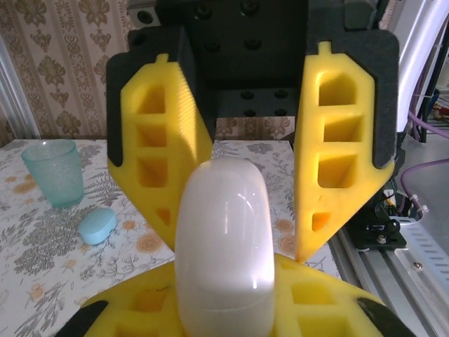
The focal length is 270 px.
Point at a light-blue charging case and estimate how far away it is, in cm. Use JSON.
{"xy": [97, 225], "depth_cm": 38.7}
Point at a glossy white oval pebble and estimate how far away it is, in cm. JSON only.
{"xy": [223, 232], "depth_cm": 5.4}
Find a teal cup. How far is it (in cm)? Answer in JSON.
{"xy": [52, 172], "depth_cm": 41.8}
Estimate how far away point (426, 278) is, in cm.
33.7
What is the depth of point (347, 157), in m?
0.08
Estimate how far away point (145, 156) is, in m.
0.09
